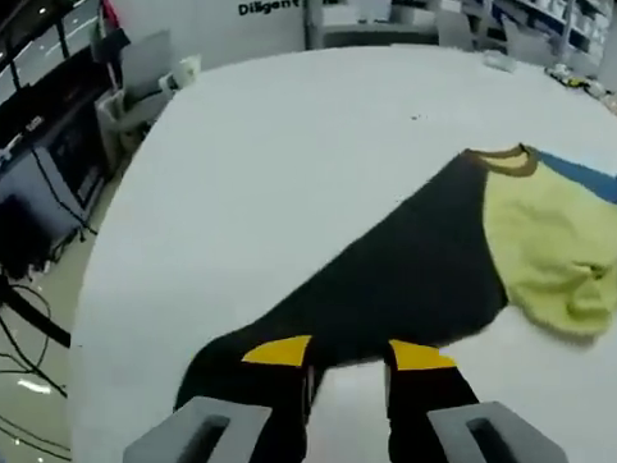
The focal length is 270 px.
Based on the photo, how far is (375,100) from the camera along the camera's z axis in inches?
17.62

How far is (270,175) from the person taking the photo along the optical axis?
322 mm

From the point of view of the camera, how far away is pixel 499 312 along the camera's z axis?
179mm

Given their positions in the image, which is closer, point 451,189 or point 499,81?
point 451,189

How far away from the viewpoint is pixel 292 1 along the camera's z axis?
1750 millimetres

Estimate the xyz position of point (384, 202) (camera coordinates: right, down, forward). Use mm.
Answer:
(79, -30, 274)

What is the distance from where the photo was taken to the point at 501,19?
6.046ft

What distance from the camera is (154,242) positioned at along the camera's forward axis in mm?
274

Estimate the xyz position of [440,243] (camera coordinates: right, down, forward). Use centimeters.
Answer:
(12.1, 1.2, 22.8)

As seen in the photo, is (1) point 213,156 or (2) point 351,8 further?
(2) point 351,8

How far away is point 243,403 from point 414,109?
481 millimetres

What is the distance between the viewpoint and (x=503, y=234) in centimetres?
22.3

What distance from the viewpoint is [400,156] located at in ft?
1.067

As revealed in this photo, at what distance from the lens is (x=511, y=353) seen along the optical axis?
0.506 ft

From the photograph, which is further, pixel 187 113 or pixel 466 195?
pixel 187 113

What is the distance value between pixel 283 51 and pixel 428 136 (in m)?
2.326

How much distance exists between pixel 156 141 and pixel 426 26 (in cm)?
223.1

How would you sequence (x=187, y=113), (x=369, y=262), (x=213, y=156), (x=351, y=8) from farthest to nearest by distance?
1. (x=351, y=8)
2. (x=187, y=113)
3. (x=213, y=156)
4. (x=369, y=262)

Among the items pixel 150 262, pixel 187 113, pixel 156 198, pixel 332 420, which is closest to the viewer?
pixel 332 420

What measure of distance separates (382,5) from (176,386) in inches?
98.20

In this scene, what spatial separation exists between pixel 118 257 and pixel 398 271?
1.006ft

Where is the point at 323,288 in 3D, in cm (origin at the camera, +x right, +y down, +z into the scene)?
(1.1, 4.6, 21.7)

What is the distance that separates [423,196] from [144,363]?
0.320 m
